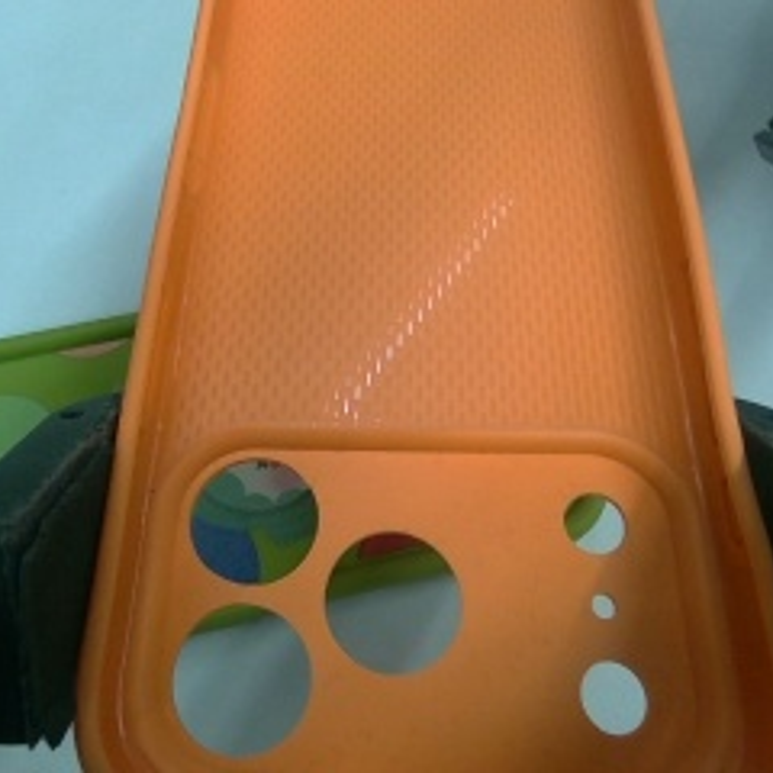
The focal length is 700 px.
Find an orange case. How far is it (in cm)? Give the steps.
Position in the image: (429, 333)
Edges: (132, 383), (731, 386)
Span in pixels = √((731 − 132)² + (386 − 383)²) = 599 px
Physical span ≈ 6.8 cm
Depth = focal length × physical span ÷ span in pixels = 700 × 6.8 ÷ 599 = 7.9 cm
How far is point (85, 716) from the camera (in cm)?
6.7
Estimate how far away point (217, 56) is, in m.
0.107
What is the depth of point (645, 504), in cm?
7.8
